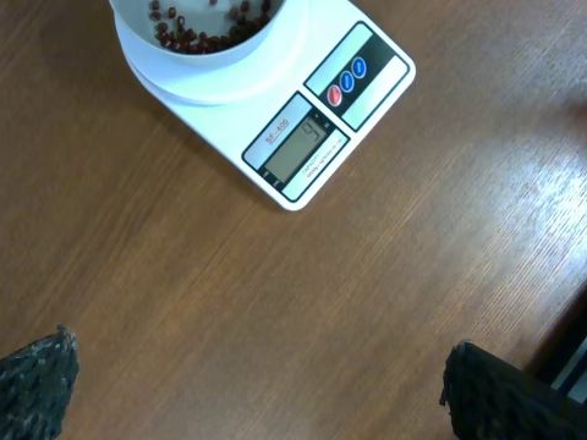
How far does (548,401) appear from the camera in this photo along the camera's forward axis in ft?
0.23

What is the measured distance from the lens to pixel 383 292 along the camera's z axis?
322 millimetres

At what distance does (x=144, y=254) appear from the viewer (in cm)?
31.4

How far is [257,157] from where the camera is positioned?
0.30 m

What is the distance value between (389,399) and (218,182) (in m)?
0.22

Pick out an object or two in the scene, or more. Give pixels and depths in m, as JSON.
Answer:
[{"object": "scale", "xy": [303, 135], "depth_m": 0.306}]

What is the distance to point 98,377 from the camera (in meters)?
0.31

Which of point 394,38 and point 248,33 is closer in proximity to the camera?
point 248,33

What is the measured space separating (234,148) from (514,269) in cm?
24.2

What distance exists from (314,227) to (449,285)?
117 mm

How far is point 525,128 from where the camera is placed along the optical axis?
33.4cm

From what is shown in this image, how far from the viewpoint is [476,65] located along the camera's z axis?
334 millimetres

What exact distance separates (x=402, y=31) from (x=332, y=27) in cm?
6.7

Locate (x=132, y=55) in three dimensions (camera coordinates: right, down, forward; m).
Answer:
(-0.117, -0.119, 0.280)

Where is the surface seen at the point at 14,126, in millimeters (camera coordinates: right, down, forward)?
(-234, -78, 315)

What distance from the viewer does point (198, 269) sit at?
1.037 feet

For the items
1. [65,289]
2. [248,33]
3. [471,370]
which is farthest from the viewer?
[65,289]

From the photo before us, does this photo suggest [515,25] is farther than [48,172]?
Yes
